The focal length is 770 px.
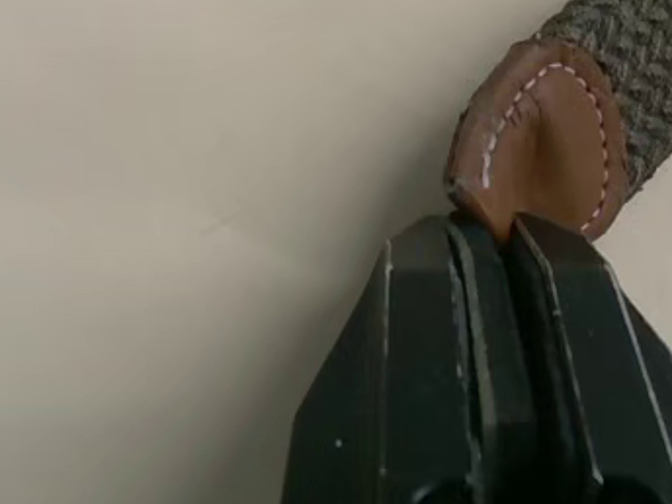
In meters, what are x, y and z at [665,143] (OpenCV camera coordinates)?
(0.048, -0.016, 0.108)

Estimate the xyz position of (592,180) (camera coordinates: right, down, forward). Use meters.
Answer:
(0.033, -0.009, 0.096)

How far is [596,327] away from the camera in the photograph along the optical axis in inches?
2.59

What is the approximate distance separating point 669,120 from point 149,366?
0.080 m

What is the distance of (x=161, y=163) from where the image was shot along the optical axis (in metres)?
0.112

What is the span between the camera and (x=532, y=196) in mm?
93

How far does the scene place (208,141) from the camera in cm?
11.3

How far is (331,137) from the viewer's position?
115 millimetres

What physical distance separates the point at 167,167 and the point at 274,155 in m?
0.015

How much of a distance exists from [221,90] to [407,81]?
1.10 inches

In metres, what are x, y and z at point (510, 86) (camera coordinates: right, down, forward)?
(0.021, -0.020, 0.092)

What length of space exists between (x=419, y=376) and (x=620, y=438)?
0.054 ft

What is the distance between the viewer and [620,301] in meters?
0.068

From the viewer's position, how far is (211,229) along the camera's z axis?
0.359ft

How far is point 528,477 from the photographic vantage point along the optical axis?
6.2 cm

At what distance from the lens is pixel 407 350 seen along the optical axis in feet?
0.212

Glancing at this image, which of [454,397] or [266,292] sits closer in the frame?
[454,397]

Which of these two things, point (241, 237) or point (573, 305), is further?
point (241, 237)

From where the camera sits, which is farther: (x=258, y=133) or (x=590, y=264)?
(x=258, y=133)

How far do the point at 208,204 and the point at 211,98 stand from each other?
17 millimetres
